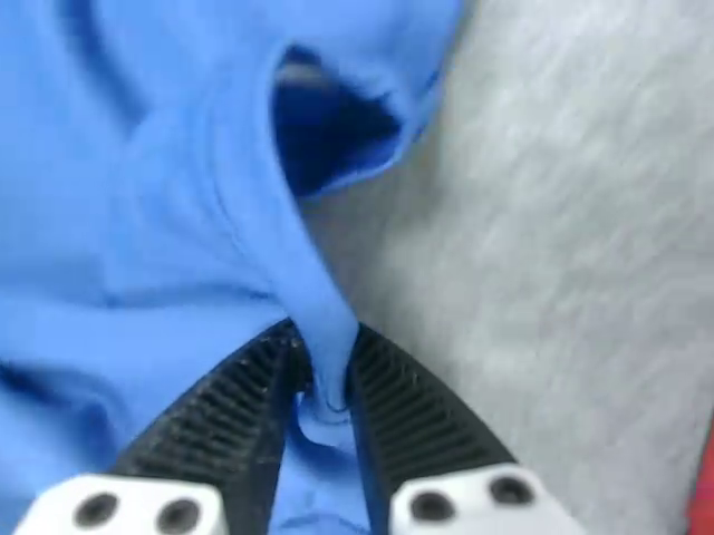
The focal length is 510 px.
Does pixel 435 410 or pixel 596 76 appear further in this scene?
pixel 596 76

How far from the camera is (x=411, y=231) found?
0.142 meters

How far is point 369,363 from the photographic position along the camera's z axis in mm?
115

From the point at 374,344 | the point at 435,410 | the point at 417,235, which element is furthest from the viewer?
the point at 417,235

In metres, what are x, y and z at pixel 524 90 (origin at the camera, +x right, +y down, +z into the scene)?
(0.044, -0.044, 0.130)

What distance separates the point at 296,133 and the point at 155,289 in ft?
0.195

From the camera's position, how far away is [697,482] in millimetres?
156

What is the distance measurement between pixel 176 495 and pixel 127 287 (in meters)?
0.083

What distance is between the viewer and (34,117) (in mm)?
132

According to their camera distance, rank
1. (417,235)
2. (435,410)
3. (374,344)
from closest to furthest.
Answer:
(435,410) → (374,344) → (417,235)

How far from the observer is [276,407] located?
102 mm

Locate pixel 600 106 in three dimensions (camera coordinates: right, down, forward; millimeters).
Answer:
(64, -39, 130)

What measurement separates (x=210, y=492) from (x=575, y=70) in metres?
0.124

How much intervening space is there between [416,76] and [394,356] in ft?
0.226

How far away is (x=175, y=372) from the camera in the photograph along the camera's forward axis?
5.78 inches

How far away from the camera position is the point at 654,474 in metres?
0.157

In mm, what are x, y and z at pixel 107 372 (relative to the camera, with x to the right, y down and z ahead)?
(-71, 32, 148)

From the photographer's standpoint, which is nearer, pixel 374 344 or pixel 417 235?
pixel 374 344

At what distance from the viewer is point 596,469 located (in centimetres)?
15.8

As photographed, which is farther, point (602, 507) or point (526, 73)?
point (602, 507)

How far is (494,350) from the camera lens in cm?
15.0

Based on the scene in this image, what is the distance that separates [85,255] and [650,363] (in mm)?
165

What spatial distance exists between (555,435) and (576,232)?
6.3cm
